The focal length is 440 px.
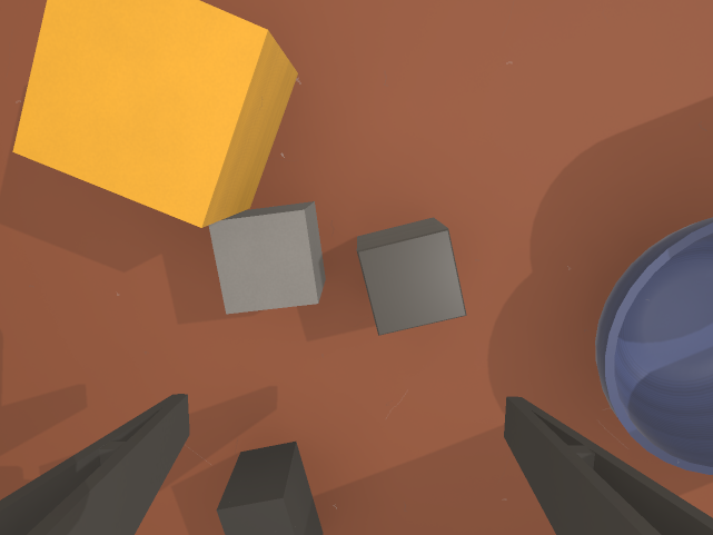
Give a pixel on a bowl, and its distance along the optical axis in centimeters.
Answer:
(682, 347), 17.0 centimeters

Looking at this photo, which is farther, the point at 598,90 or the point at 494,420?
the point at 494,420

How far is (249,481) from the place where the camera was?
0.168 metres

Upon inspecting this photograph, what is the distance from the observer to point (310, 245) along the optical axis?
0.138 meters

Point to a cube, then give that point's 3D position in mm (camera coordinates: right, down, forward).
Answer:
(152, 93), at (-50, -43, 106)

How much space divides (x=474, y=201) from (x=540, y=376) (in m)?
0.076

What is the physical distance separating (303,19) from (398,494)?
0.193 m

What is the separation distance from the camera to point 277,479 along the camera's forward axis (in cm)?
16.5

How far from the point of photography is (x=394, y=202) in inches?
6.39

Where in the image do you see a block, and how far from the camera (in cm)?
(411, 276), 13.9 cm

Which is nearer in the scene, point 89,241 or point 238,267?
point 238,267

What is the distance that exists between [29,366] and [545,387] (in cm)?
21.3

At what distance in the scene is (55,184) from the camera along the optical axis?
0.162 metres

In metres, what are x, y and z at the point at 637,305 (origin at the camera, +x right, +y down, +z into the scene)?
(0.106, 0.014, 0.167)

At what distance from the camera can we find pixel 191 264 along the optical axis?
169mm

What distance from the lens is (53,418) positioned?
185 mm

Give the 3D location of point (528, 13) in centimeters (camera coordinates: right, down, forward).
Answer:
(5.8, -8.6, 14.7)

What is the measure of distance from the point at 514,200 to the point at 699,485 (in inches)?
5.81

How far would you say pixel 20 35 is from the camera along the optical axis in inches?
5.89
